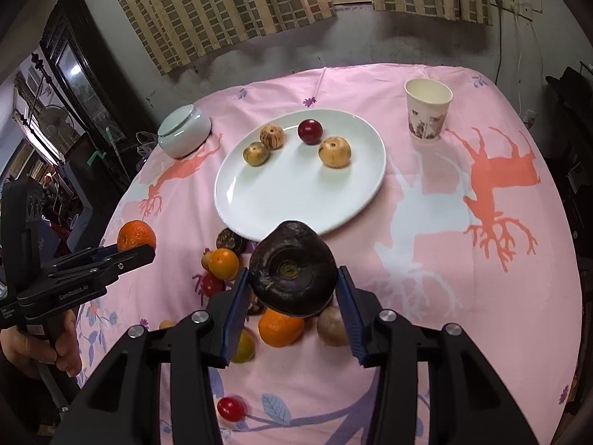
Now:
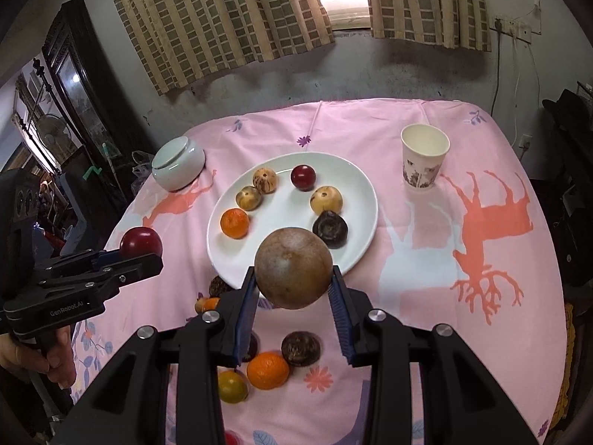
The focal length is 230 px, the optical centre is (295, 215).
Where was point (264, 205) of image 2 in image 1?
[272, 159]
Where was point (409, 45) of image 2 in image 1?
[411, 18]
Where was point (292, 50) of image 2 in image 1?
[294, 24]
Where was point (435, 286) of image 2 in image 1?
[448, 230]
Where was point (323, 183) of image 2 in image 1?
[331, 135]
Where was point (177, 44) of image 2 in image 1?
[178, 24]
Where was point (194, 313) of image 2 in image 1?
[201, 270]
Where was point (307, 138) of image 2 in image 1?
[313, 99]
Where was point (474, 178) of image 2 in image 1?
[479, 133]
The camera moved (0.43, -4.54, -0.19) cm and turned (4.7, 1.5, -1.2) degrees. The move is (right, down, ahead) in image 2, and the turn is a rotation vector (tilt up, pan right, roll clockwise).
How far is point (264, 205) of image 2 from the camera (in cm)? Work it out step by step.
Match in image 1: (272, 159)
Lens distortion: small
Without the rotation = (272, 159) rotated by (-4.7, -1.5, 1.2) degrees = (267, 178)
Parallax in y = 178 − 205 = -27 px
Pixels from centre = 178 − 215 = -37 px
Depth = (focal length × move down − pixels from centre × move ahead) / parallax = (230 × (-4.54) − (-37) × (-0.19)) / (-27) = (-1044.2 − 7.03) / (-27) = -1051.23 / (-27) = 38.9 cm
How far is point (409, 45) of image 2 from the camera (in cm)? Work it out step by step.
Match in image 1: (411, 18)
Lens distortion: too large to triangulate
Depth ≈ 64.8 cm
